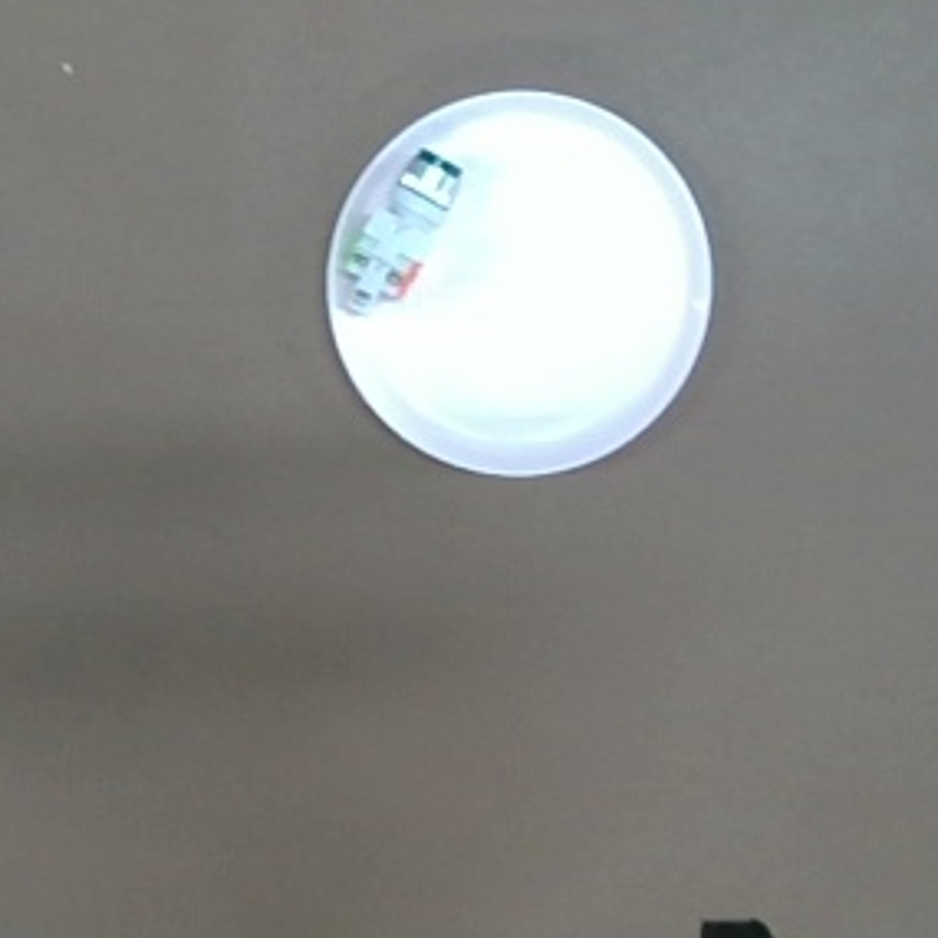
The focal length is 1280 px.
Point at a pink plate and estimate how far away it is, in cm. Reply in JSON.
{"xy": [551, 304], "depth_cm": 62.9}
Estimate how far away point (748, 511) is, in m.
0.640
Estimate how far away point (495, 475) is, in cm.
65.0
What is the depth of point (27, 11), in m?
0.636
